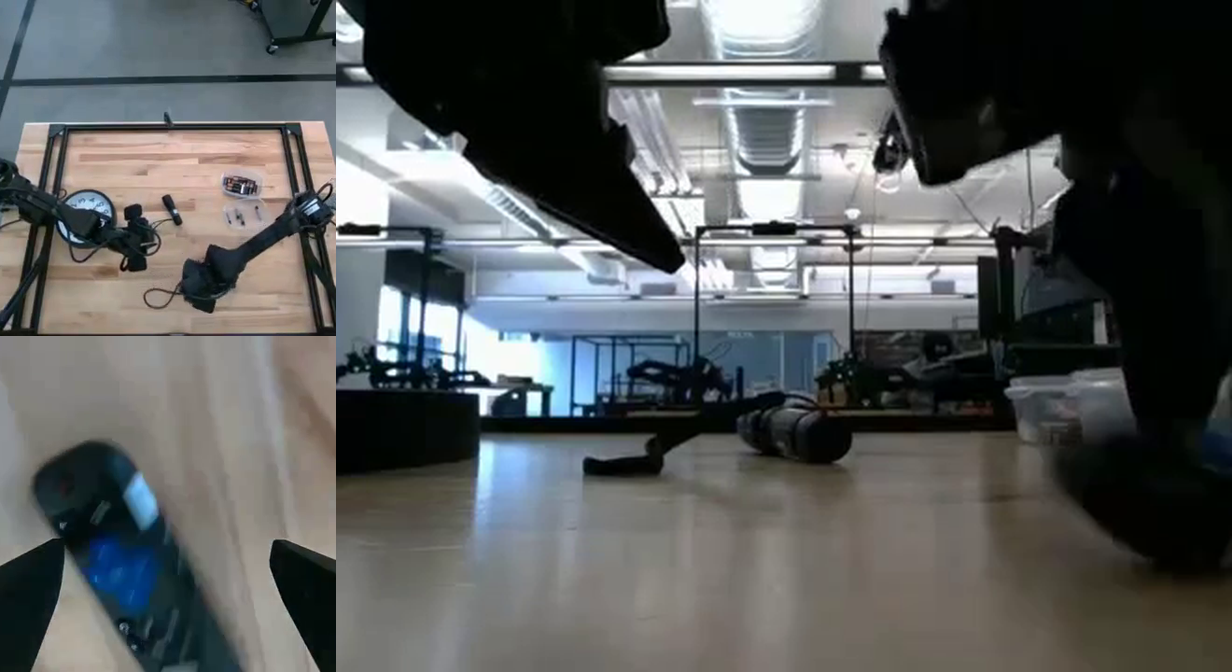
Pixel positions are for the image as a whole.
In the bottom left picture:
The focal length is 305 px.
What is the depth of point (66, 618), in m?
0.14
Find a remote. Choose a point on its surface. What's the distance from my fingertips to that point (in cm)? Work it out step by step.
Where the fingertips would meet: pixel (177, 556), depth ~ 10.9 cm
Remote: pixel (121, 568), depth ~ 10.9 cm
Ahead = object depth - fingertip depth = 10.9 - 10.9 = 0.0 cm
Right of the fingertips ~ -2.0 cm
Down from the fingertips ~ 0.4 cm
Distance = sqrt(ahead**2 + right**2 + down**2) = sqrt(0.0**2 + (-2.0)**2 + 0.4**2) = 2.0 cm
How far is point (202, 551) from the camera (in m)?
0.12
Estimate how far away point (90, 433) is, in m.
0.11
